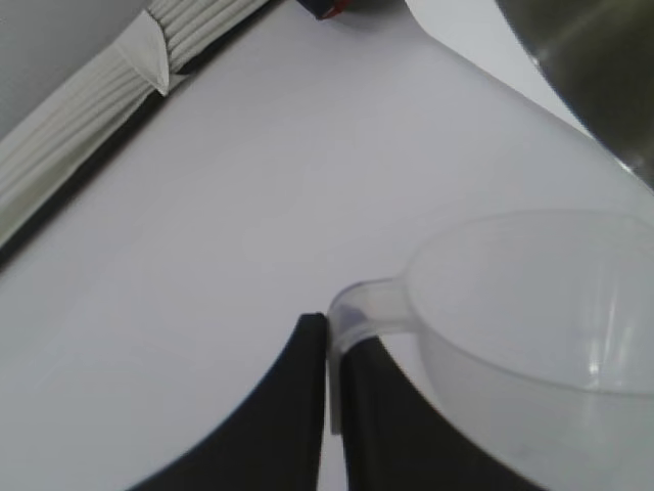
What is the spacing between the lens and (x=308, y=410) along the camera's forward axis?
0.265 feet

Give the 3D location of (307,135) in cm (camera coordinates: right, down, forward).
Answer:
(-3.9, -13.9, 76.3)

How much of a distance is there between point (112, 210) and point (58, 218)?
136 mm

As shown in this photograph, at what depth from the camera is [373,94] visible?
0.746 meters

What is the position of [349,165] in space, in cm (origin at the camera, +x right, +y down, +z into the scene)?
(2.1, -8.8, 69.5)

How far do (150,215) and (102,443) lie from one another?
1.114ft

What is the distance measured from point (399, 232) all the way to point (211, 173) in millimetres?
351

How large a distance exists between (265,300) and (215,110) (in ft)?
1.323

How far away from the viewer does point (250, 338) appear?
0.623 meters

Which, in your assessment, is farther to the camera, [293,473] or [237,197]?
[237,197]

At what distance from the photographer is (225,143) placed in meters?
0.838

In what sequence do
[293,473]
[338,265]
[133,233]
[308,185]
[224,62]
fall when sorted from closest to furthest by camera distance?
[293,473] < [338,265] < [308,185] < [133,233] < [224,62]

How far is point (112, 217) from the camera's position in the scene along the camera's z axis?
2.860 feet

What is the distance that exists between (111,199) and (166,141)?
134 millimetres

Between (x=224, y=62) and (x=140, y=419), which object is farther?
(x=224, y=62)

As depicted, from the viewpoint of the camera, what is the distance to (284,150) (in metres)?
0.768

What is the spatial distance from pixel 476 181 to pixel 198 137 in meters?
0.491

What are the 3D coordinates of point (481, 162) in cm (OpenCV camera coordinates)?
(16.8, -7.9, 60.0)

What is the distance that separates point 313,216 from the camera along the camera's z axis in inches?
26.68

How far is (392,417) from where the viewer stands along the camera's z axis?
0.079m

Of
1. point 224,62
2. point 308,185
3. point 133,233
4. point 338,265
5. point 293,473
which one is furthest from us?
point 224,62

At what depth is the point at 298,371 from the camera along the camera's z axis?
9.3cm

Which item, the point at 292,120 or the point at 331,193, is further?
the point at 292,120
